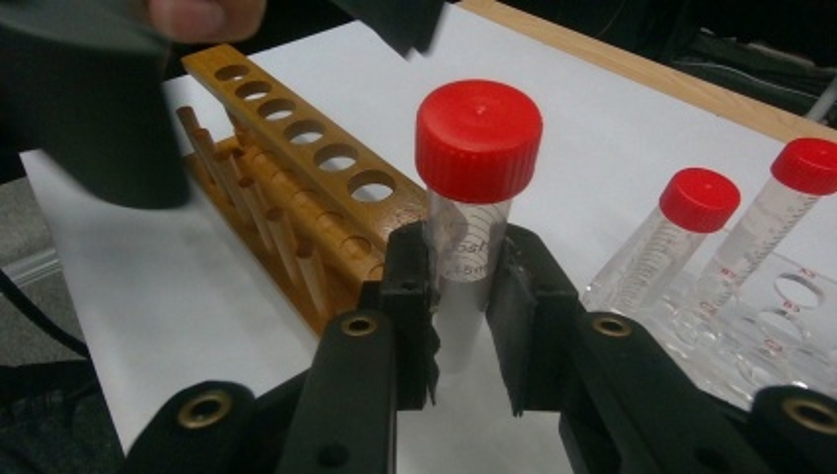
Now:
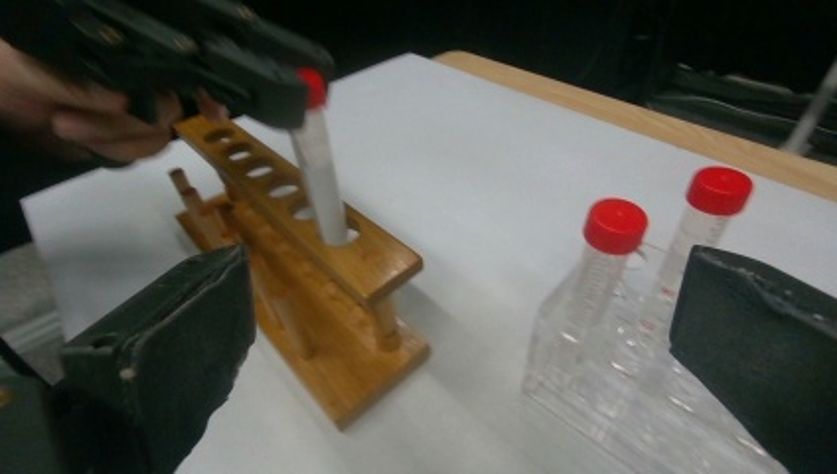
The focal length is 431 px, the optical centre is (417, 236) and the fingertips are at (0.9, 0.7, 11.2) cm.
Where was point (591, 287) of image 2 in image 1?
[650, 264]
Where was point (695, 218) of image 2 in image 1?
[780, 195]
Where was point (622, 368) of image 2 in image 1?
[674, 350]
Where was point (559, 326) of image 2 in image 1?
[608, 303]
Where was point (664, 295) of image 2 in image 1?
[722, 275]
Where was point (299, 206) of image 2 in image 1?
[325, 156]
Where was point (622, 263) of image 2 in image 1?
[698, 242]
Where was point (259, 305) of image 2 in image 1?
[277, 259]
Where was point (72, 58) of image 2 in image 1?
out of view
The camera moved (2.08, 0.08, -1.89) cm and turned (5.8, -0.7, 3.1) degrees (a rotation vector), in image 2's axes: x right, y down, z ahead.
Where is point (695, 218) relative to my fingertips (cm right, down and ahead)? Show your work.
Same point in image 1: (780, 195)
Lens distortion: small
Corrected for the turn = (780, 195) rotated by (-5.8, 0.7, -3.1) degrees = (785, 219)
Parallax in x = 785 - 695 = 90 px
Pixels from centre = 785 - 417 = 368 px
Depth = (focal length * move right - pixels from centre * move ahead) / parallax = (431 * 2.08 - 368 * (-1.89)) / 90 = (896.48 - (-695.52)) / 90 = 1592 / 90 = 17.7 cm
Right of the camera = (x - centre x) * depth / focal length = (695 - 417) * 17.7 / 431 = 11.4 cm
Down from the camera = (y - centre y) * depth / focal length = (218 - 236) * 17.7 / 431 = -0.7 cm
From the fingertips = (right, down, depth) - fingertips = (11.4, -0.7, 17.7) - (0.9, 0.7, 11.2) = (10.5, -1.4, 6.5) cm
Is that point where the fingertips would close? no
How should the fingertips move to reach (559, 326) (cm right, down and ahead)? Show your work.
Same point in image 1: (608, 303)
Lens distortion: small
Corrected for the turn = (608, 303) rotated by (-5.8, 0.7, -3.1) degrees = (623, 338)
Parallax in x = 623 - 559 = 64 px
Pixels from centre = 623 - 417 = 206 px
Depth = (focal length * move right - pixels from centre * move ahead) / parallax = (431 * 2.08 - 206 * (-1.89)) / 64 = (896.48 - (-389.34)) / 64 = 1285.82 / 64 = 20.1 cm
Right of the camera = (x - centre x) * depth / focal length = (559 - 417) * 20.1 / 431 = 6.6 cm
Down from the camera = (y - centre y) * depth / focal length = (326 - 236) * 20.1 / 431 = 4.2 cm
From the fingertips = (right, down, depth) - fingertips = (6.6, 4.2, 20.1) - (0.9, 0.7, 11.2) = (5.7, 3.5, 8.9) cm
Is that point where the fingertips would close? no
